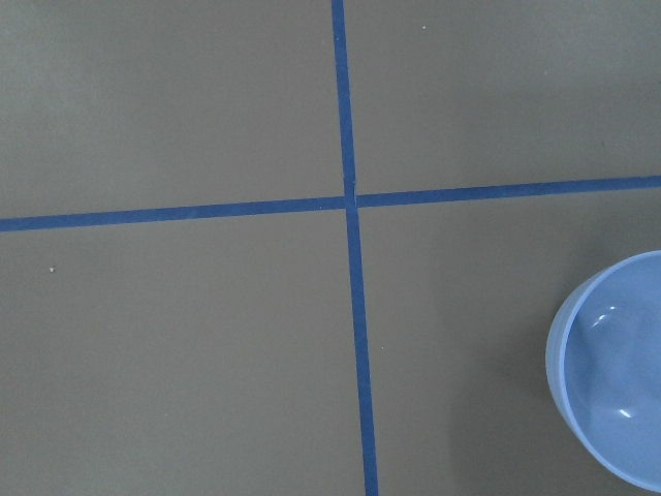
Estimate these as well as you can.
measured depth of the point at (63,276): 371 millimeters
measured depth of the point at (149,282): 372 millimeters
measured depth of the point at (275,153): 380 millimeters
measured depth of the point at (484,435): 369 millimeters
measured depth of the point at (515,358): 373 millimeters
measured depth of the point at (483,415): 370 millimeters
